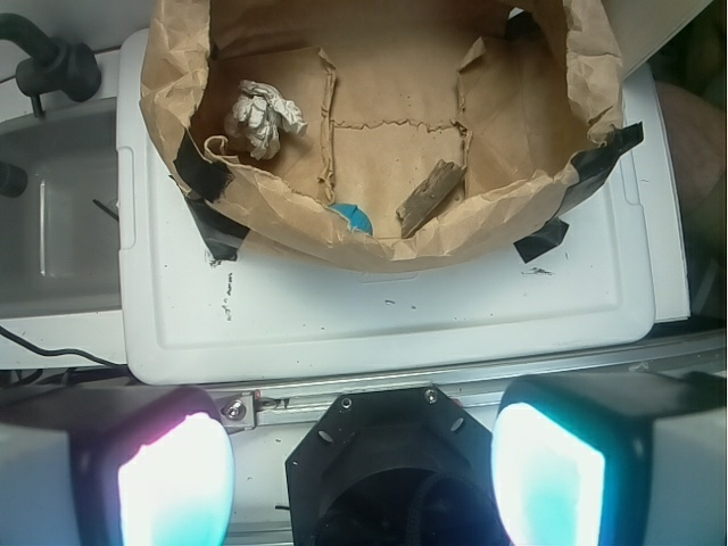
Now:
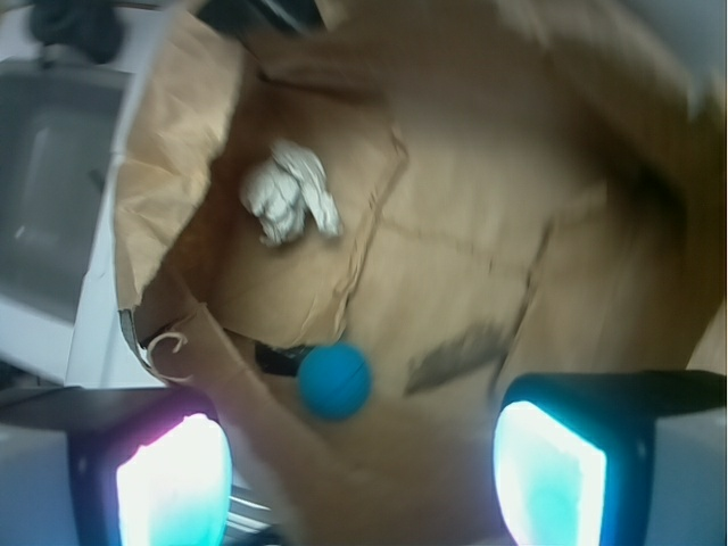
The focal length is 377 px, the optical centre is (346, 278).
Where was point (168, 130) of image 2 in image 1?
[174, 49]
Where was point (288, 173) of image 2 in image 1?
[256, 95]
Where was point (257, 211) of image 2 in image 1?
[243, 119]
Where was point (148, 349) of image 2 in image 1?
[202, 149]
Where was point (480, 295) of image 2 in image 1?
[428, 151]
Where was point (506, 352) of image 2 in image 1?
[463, 180]
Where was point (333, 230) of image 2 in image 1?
[302, 124]
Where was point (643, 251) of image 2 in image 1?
[531, 77]
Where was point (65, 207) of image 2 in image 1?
[84, 223]
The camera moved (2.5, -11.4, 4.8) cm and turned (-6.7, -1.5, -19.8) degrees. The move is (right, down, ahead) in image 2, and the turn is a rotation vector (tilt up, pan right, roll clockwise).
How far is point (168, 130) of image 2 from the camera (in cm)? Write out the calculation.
In image 1: (174, 49)
Lens distortion: too large to triangulate
Depth by eye ≈ 12.5 cm
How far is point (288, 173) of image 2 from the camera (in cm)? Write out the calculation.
In image 1: (256, 95)
Lens distortion: small
Without the rotation = (256, 95) rotated by (6.7, 1.5, 19.8) degrees = (340, 19)
Shift in y = 19 - 173 = -154 px
Pixels from centre = 19 - 278 = -259 px
Depth = (focal length · move down - pixels from centre · move ahead) / shift = (377 · (-11.4) - (-259) · 4.8) / (-154) = (-4297.8 - (-1243.2)) / (-154) = -3054.6 / (-154) = 19.8 cm
